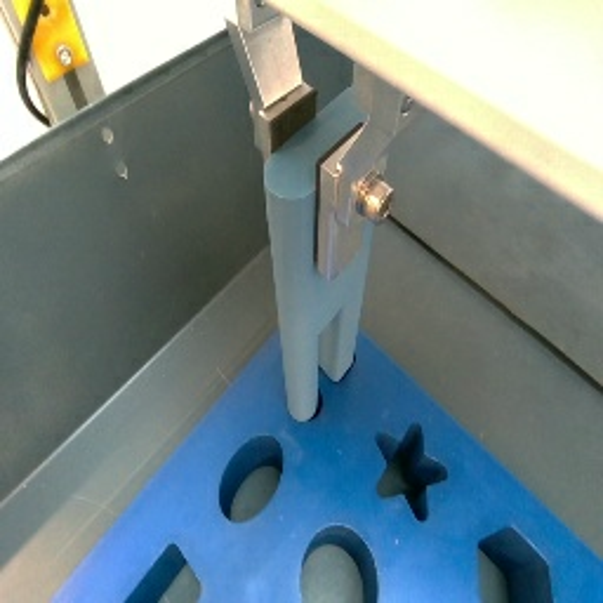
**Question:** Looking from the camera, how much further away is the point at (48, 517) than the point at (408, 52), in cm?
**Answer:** The extra depth of the point at (48, 517) over the point at (408, 52) is 18.9cm.

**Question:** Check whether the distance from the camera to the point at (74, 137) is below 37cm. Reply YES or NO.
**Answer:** YES

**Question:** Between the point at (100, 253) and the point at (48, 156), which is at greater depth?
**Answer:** Depth comparison of the point at (100, 253) and the point at (48, 156): the farther is the point at (100, 253).

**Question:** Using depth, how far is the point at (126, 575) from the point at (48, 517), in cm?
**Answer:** distance from the point at (126, 575) to the point at (48, 517) is roughly 10.0cm

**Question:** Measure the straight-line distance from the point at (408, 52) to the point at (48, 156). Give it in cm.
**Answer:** The real-world distance between the point at (408, 52) and the point at (48, 156) is approximately 23.1cm.

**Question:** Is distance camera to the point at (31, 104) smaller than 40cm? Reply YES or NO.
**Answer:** YES

